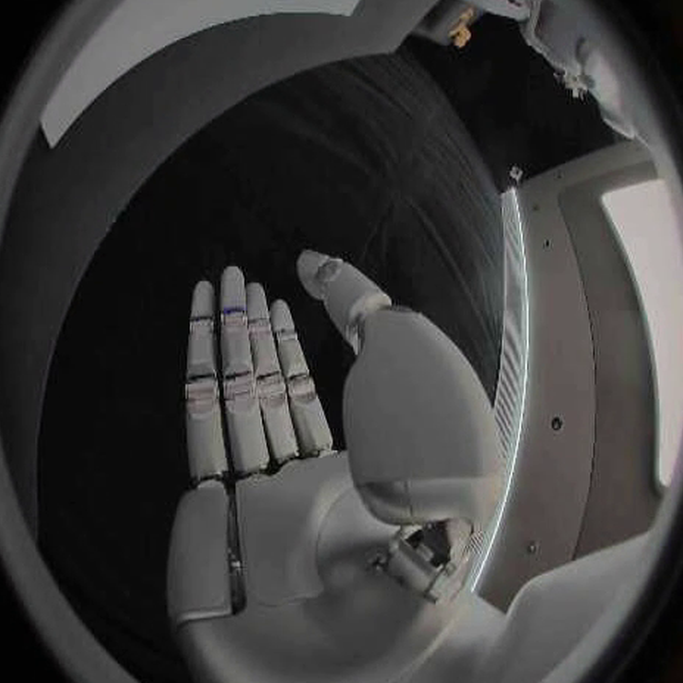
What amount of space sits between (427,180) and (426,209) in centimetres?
22.2

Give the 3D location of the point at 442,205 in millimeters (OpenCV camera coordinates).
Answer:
(640, -687, 1060)

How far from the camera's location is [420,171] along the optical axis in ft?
3.18

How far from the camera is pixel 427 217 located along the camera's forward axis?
950 mm

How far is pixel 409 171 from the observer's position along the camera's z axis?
90.9cm

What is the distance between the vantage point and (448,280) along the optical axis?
101.1cm

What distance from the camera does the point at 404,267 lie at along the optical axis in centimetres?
81.0

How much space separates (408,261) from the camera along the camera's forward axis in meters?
0.83

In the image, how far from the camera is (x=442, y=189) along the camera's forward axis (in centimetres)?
109.4

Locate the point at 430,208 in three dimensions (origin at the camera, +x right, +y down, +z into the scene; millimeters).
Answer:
(509, -605, 976)

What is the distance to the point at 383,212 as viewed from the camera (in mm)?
767

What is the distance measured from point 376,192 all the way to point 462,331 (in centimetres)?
80.7

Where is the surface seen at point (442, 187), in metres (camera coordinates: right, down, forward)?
(0.682, -0.826, 1.095)

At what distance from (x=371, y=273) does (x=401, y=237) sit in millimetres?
253

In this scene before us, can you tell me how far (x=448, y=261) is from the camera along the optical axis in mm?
1028
